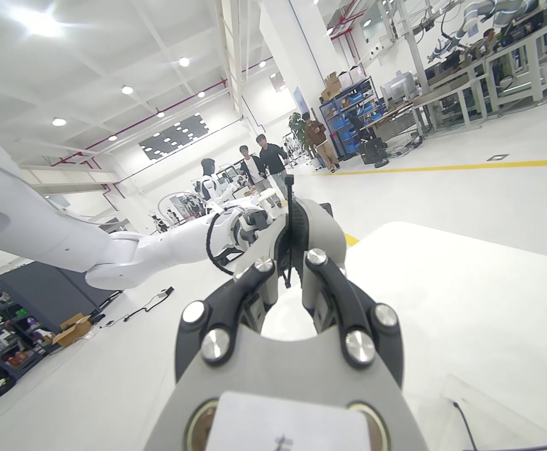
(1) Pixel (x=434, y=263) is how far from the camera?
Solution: 441 millimetres
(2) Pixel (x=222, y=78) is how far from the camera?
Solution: 6652 millimetres
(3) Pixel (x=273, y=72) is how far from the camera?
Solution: 6364 millimetres
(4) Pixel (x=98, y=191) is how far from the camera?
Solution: 6044 millimetres
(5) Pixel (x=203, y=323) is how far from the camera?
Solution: 65 millimetres
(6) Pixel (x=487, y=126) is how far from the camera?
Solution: 2645 millimetres
